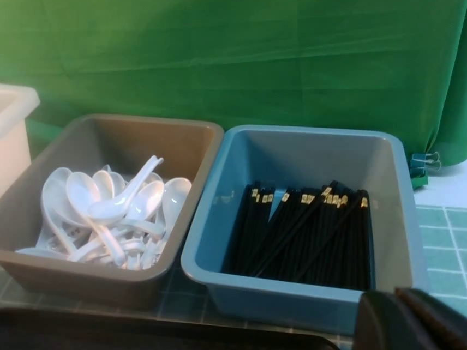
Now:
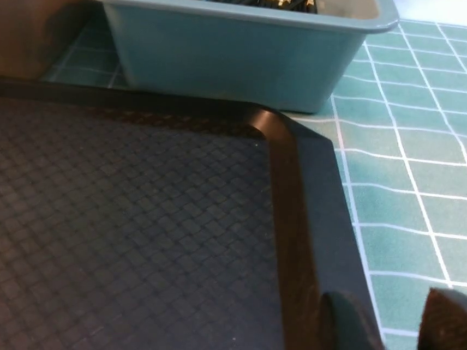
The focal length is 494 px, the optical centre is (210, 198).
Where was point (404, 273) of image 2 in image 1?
out of view
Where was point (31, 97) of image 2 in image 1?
[147, 331]
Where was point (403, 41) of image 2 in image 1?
[449, 237]
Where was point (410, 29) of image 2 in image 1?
[456, 221]
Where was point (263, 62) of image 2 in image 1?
[322, 310]
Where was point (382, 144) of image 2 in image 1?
out of view
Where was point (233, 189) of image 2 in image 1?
out of view
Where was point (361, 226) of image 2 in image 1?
out of view
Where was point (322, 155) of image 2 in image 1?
out of view
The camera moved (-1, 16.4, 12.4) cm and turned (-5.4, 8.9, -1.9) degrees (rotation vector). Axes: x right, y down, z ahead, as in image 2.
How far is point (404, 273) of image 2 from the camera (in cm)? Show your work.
Match in image 1: out of view, so can't triangulate
Depth by eye ≈ 29.1 cm
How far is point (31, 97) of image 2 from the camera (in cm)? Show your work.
Match in image 1: (147, 331)
Lens distortion: small
With the camera's turn undone = (147, 331) rotated by (5.4, -8.9, 1.9) degrees = (65, 282)
Disparity in y = 282 − 97 = 185 px
Pixels from centre = 282 − 198 = 84 px
Depth = (focal length × move down − pixels from centre × move ahead) ÷ disparity = (494 × 16.4 − 84 × 12.4) ÷ 185 = (8101.6 − 1041.6) ÷ 185 = 7060 ÷ 185 = 38.2 cm
